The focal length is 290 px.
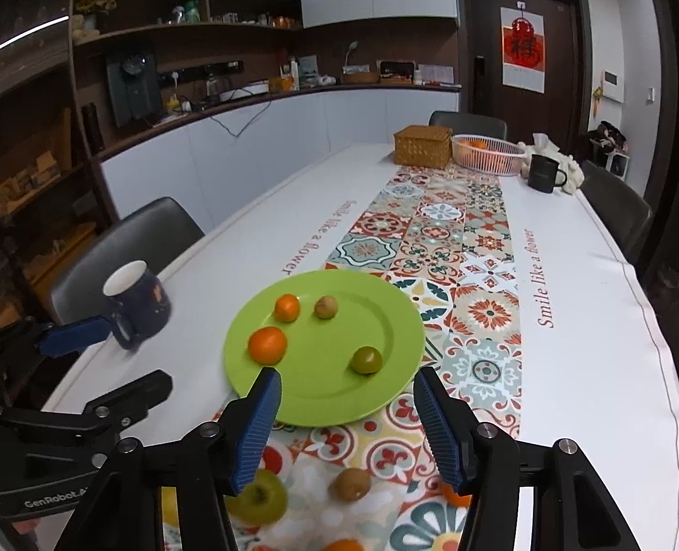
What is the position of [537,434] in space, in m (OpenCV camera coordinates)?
(0.188, 0.148, 0.201)

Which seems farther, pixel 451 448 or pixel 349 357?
pixel 349 357

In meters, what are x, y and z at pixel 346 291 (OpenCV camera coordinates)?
(0.008, 0.020, 0.373)

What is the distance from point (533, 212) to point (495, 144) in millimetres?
456

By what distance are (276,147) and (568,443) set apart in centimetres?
162.6

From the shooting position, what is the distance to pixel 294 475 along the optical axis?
0.677 ft

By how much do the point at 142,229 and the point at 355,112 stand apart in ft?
5.562

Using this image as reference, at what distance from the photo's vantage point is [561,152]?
1669mm

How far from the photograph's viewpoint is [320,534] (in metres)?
0.162

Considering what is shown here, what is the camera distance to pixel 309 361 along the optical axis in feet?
0.990

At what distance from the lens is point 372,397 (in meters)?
0.246

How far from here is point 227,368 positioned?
280mm

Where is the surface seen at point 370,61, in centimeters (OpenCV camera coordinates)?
(20.7, -157.3, 172.5)

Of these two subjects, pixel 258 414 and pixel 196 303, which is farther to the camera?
pixel 196 303

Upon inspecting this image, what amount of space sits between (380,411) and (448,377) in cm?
7.9

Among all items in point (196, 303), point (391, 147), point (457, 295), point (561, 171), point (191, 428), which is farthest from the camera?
point (391, 147)

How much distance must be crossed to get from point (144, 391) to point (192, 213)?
1128 millimetres

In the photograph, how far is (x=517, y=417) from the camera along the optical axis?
0.221 metres

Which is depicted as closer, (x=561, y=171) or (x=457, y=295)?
(x=457, y=295)

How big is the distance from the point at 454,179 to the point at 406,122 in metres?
1.226

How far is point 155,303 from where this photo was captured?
346 mm

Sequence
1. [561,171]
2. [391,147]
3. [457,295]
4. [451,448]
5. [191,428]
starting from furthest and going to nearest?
1. [391,147]
2. [561,171]
3. [457,295]
4. [191,428]
5. [451,448]

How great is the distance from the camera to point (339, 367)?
0.290 m
